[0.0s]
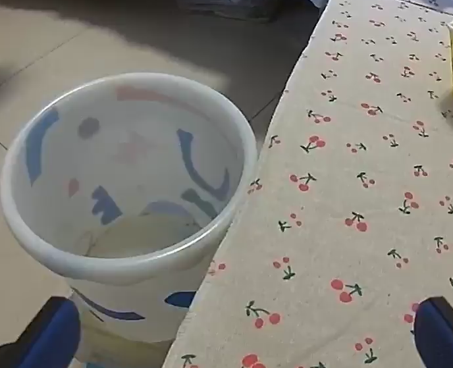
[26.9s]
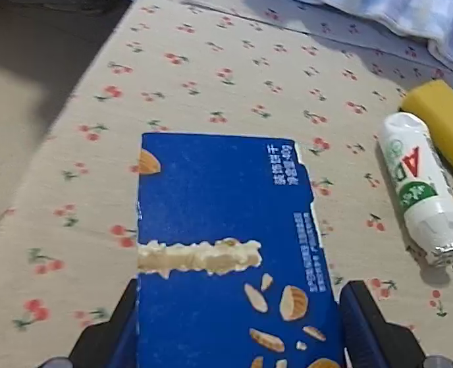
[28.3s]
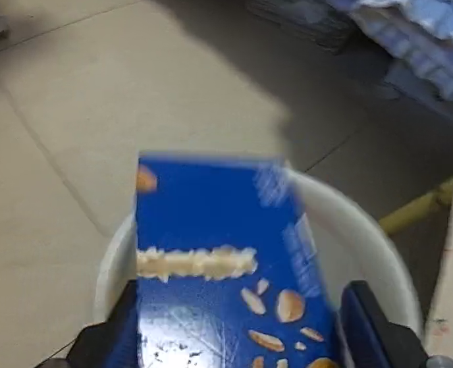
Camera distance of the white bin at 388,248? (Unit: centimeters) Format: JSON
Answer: {"answer_cm": 24.0}
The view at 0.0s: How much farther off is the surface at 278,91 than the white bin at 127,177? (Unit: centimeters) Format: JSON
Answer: {"answer_cm": 40.8}
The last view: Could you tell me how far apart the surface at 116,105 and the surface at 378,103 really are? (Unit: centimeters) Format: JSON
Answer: {"answer_cm": 55.9}
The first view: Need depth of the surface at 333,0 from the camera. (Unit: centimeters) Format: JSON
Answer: {"answer_cm": 43.0}
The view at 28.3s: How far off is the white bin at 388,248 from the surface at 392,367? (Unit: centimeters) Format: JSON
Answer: {"answer_cm": 18.0}
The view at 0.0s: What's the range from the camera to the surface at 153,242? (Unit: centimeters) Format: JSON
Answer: {"answer_cm": 44.0}
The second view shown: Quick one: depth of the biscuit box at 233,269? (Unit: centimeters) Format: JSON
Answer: {"answer_cm": 11.4}
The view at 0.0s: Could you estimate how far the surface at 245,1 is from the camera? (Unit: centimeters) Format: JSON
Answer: {"answer_cm": 96.7}
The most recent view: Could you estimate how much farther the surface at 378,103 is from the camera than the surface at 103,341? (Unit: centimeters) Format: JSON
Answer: {"answer_cm": 76.6}
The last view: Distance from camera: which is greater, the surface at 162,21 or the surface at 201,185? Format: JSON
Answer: {"answer": "surface at 162,21"}
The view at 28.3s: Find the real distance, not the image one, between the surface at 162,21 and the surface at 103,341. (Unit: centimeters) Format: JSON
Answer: {"answer_cm": 88.8}
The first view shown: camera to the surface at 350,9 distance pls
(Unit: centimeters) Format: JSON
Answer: {"answer_cm": 41.1}
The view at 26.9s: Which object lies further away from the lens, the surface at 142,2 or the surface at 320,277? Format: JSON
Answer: {"answer": "surface at 142,2"}
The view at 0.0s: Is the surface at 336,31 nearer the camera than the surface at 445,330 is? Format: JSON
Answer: {"answer": false}
